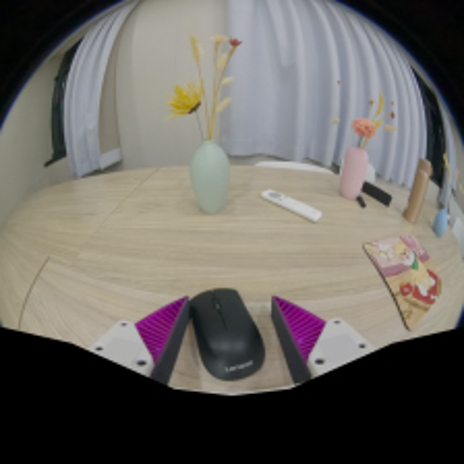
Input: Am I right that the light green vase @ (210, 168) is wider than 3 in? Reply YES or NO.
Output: NO
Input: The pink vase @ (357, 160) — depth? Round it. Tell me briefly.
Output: 14 in.
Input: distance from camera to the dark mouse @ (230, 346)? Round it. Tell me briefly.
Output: Close to 4 in.
